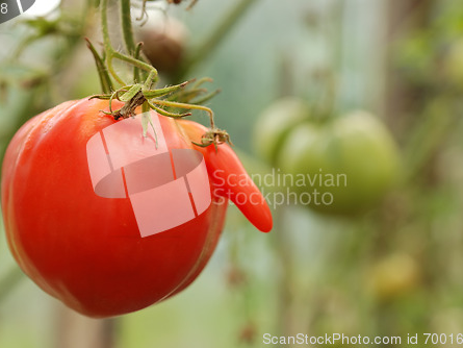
- Determine whether the tomato protrusion is located at a distance greater than 20 cm from the camera.
(A) Yes (B) No
- A
- Is it the case that the red tomato near (103, 226) is closer to the camera than the green unripe tomato near (340, 163)?
(A) No (B) Yes
- B
- Q: distance between the point at (72, 125) and the green unripe tomato near (340, 163)?
(A) 30.0 cm (B) 16.4 cm
- A
- Is the camera more than 20 cm away from the point at (72, 125)?
(A) Yes (B) No
- A
